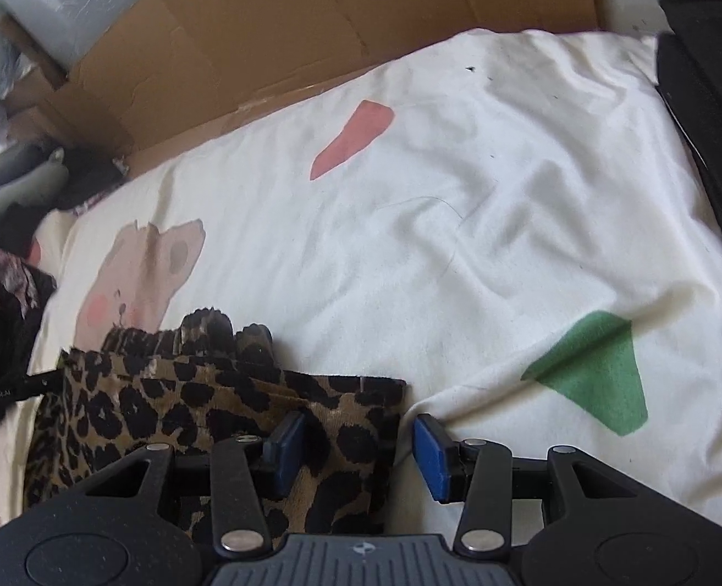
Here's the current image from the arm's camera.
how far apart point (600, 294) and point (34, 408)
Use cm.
My estimate is 51 cm.
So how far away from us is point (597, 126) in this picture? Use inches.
About 7 in from the camera.
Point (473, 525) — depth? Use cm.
Roughly 6 cm.
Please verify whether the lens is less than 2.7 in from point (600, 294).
No.
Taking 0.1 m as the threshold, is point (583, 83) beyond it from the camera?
Yes.
